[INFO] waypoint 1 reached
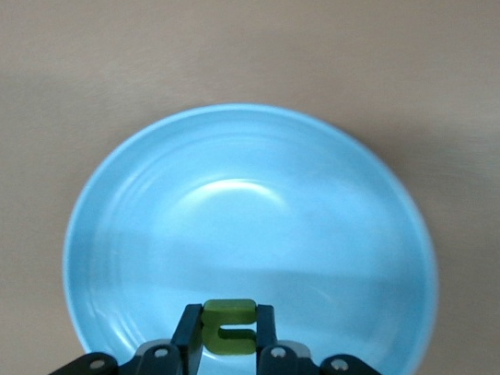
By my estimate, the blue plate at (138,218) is 8.2 inches from the camera.
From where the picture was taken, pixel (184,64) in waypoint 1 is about 7.8 inches away.
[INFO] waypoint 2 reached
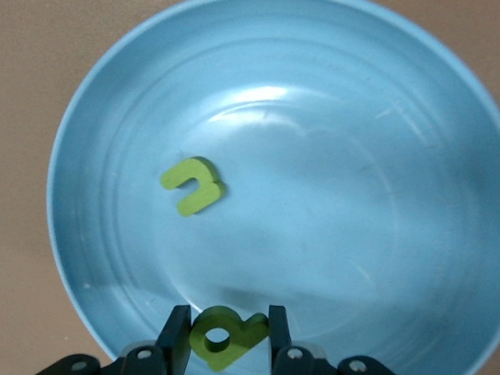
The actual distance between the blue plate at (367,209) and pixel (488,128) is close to 2.1 inches.
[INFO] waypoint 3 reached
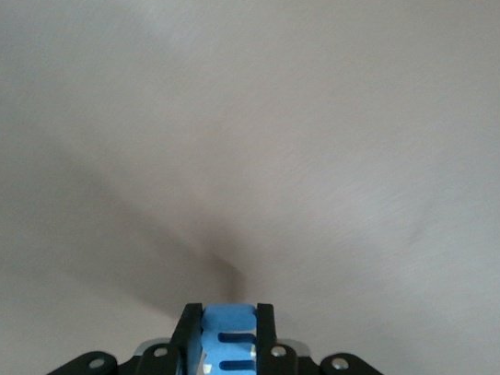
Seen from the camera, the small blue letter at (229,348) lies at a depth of 5.5 inches.
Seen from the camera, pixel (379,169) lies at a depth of 6.8 inches.
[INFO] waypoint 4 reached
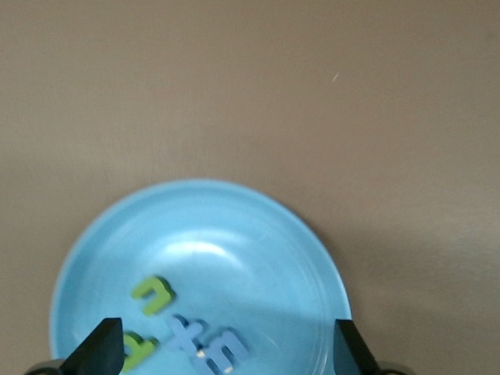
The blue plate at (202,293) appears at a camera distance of 9.8 inches.
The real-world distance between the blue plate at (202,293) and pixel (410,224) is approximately 6.1 inches.
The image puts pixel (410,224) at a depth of 9.7 inches.
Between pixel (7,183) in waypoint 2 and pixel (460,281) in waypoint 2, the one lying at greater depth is pixel (7,183) in waypoint 2.
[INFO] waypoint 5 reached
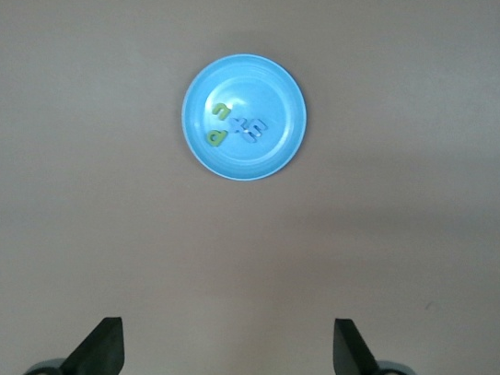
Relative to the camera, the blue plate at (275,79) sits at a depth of 22.9 inches.
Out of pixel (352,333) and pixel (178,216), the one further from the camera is pixel (178,216).
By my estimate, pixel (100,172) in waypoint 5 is 24.7 inches from the camera.
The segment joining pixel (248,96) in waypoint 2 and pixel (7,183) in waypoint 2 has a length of 5.7 inches.
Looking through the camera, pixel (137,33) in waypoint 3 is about 6.1 inches away.
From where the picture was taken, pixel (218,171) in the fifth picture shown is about 23.6 inches away.
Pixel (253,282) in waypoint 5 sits 25.9 inches from the camera.
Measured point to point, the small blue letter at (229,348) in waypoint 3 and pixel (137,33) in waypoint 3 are 5.4 inches apart.
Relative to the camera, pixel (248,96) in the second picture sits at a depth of 6.0 inches.
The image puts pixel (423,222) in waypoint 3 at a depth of 7.0 inches.
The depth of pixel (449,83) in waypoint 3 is 6.6 inches.
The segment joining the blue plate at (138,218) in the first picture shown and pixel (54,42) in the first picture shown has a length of 4.3 inches.
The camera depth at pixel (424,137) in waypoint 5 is 23.7 inches.
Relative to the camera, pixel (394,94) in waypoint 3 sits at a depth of 6.6 inches.
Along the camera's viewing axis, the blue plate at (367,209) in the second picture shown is 6.1 inches out.
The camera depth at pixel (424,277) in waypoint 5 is 25.5 inches.
